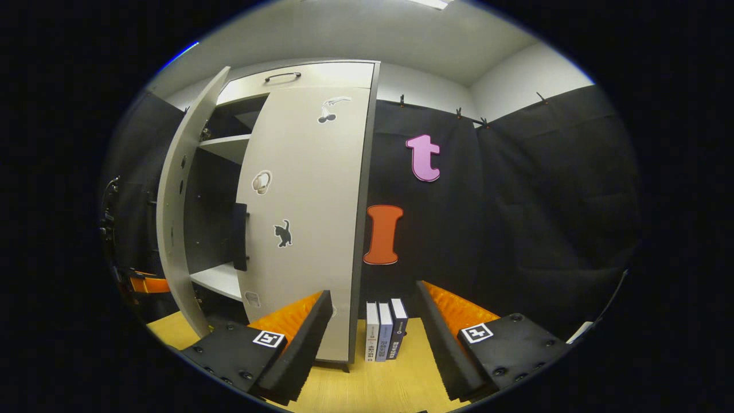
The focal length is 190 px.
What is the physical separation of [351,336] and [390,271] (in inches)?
20.17

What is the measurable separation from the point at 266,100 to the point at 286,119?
13.9 cm

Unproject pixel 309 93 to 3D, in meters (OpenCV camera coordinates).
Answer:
(-0.147, -0.337, 0.349)

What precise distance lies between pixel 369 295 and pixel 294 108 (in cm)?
89.5

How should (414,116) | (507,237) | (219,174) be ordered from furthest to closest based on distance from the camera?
(414,116) → (507,237) → (219,174)

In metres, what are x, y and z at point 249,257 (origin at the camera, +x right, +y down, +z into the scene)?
(-0.258, 0.114, 0.323)

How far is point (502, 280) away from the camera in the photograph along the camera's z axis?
64.5cm

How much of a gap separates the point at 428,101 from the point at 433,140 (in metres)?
0.549

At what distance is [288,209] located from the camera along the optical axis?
33.1cm

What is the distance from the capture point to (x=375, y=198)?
2.803 feet

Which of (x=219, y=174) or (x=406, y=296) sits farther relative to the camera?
(x=406, y=296)

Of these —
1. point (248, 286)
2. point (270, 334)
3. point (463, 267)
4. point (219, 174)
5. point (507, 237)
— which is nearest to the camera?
point (270, 334)

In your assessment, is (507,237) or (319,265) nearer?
(319,265)

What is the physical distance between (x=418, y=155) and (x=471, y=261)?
0.699 meters

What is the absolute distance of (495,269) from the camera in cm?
70.9

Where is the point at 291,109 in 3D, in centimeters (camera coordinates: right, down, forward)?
(-18.5, -27.6, 34.4)

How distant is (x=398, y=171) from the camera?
874 millimetres

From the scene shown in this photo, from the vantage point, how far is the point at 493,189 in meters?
0.806

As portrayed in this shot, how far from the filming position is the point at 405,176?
872 mm

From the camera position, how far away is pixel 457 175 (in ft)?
2.868

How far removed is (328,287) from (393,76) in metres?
1.681

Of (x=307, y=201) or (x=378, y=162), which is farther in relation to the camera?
(x=378, y=162)

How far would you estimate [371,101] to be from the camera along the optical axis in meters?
0.351
